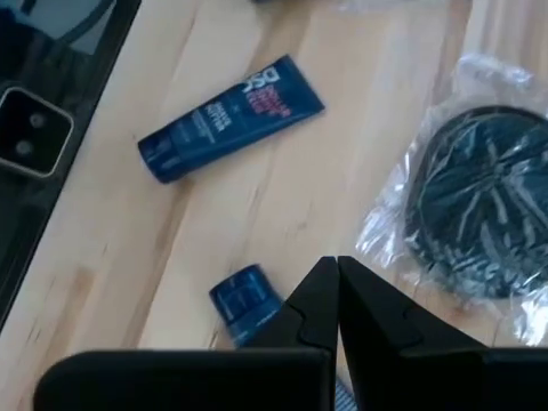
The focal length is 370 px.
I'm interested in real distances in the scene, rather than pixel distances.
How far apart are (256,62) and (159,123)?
0.074m

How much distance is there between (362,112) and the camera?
0.206 meters

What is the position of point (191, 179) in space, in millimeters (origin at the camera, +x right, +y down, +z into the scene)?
(-49, -15, 227)

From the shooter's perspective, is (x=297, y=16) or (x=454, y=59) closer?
(x=454, y=59)

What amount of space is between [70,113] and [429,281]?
245mm

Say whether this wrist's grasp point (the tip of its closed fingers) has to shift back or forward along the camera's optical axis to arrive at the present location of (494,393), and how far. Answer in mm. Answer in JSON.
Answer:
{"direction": "back", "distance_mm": 73}

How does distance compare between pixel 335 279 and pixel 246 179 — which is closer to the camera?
pixel 335 279

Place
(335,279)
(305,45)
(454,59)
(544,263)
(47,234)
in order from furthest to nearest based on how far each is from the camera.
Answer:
(47,234)
(305,45)
(454,59)
(544,263)
(335,279)

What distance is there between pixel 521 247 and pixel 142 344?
201 millimetres

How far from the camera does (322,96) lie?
0.707ft

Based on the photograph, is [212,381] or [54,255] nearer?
[212,381]

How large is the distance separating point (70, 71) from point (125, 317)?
0.170 m

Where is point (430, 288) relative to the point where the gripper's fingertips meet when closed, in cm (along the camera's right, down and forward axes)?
(5.5, 2.1, 6.5)

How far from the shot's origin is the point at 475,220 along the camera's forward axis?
0.167m

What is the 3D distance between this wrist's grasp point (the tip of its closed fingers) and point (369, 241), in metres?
0.084

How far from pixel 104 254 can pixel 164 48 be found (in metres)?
0.142

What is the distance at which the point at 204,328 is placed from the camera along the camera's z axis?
0.202 metres

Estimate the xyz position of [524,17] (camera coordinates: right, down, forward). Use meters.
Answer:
(0.138, -0.104, 0.191)

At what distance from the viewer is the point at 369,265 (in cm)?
18.4

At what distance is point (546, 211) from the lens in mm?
160

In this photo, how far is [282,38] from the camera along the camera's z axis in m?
0.234

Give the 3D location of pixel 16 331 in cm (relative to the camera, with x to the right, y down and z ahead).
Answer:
(-15.5, 7.6, 23.8)

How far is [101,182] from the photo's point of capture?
0.247m

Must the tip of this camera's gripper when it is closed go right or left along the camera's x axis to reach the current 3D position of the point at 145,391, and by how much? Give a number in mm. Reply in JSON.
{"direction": "left", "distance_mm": 33}

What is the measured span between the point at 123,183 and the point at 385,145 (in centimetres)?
16.2

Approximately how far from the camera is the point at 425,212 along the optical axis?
0.573ft

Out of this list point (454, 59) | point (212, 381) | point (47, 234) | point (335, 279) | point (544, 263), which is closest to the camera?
point (212, 381)
